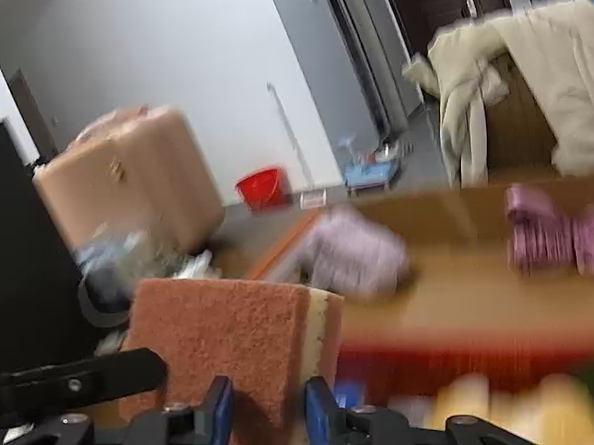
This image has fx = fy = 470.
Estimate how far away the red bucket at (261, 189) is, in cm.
316.5
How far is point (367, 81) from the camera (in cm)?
348.1
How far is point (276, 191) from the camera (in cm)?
308.0
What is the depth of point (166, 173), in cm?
66.5
